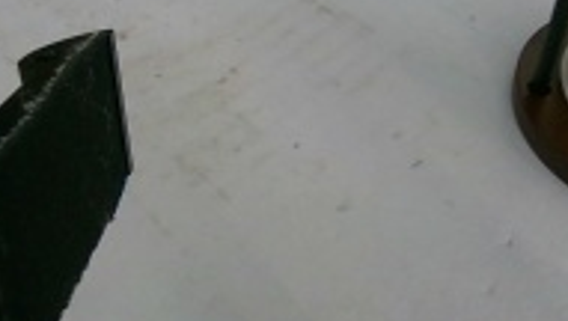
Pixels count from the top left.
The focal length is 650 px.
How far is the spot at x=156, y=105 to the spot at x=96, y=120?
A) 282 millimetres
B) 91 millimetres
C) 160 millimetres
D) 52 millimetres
C

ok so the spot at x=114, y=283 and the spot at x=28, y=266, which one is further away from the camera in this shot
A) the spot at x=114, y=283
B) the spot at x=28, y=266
A

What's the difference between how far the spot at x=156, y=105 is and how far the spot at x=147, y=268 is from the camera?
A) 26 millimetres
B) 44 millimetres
B

